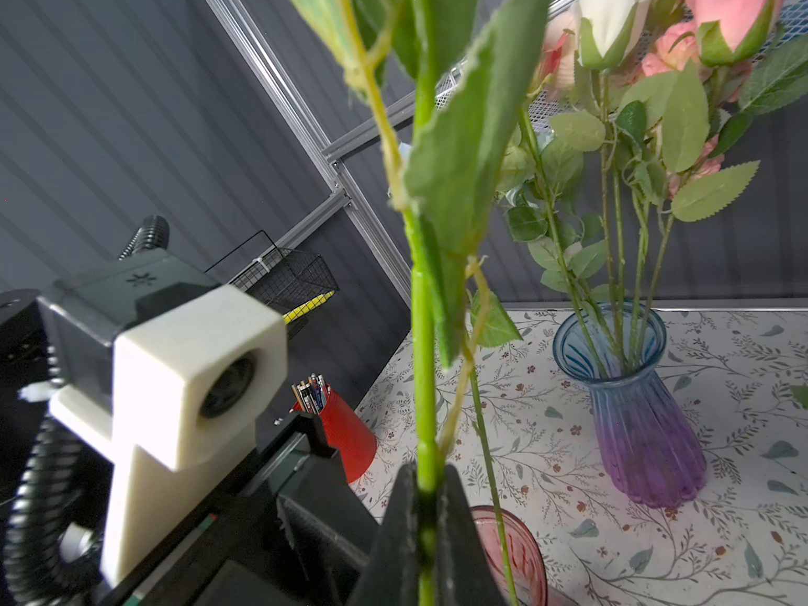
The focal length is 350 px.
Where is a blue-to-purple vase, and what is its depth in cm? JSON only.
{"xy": [652, 452], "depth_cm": 35.4}
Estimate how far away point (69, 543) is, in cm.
11.5
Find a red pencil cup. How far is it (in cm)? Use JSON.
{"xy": [348, 434], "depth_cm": 65.6}
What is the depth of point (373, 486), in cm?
63.9
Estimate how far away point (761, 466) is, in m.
0.382
